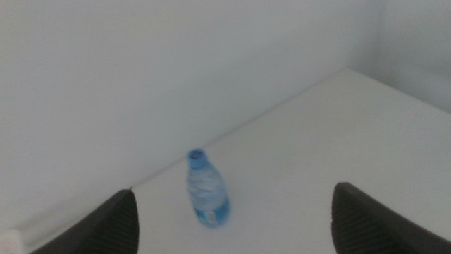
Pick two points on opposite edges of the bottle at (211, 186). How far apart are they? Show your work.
Physical size ≈ 6.1 cm
Endpoints: (189, 192), (224, 183)
Apparent size = √((224 - 189)² + (192 - 183)²) = 36 px
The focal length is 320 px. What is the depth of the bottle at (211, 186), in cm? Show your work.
Distance = focal length × physical size / apparent size = 320 × 6.1 / 36 = 54.2 cm
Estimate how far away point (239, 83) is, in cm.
71.3
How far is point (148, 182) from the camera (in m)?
0.692
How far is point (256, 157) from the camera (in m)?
0.712
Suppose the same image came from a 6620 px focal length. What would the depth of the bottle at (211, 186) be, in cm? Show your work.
Distance = focal length × physical size / apparent size = 6620 × 6.1 / 36 = 1121.7 cm
